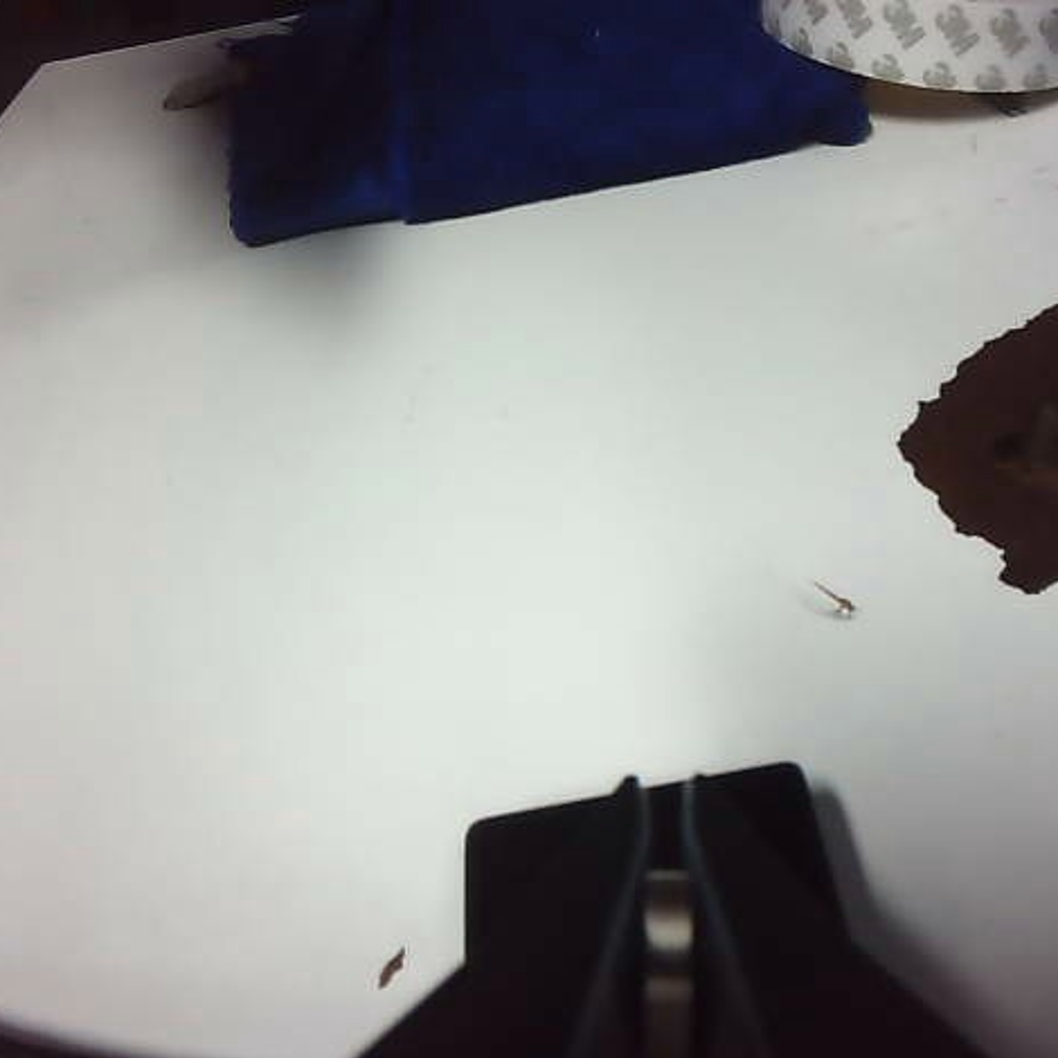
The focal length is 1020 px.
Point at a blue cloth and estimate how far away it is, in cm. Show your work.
Location: (417, 111)
Endpoints: (233, 132), (792, 54)
Apparent size = sqrt((792 - 233)^2 + (132 - 54)^2) = 564 px
Physical size: about 19.6 cm
Depth = focal length * physical size / apparent size = 1020 * 19.6 / 564 = 35.4 cm
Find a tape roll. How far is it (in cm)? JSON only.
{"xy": [987, 46], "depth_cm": 30.2}
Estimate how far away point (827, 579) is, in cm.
19.6
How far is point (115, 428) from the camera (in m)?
0.259
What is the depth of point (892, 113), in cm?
32.7
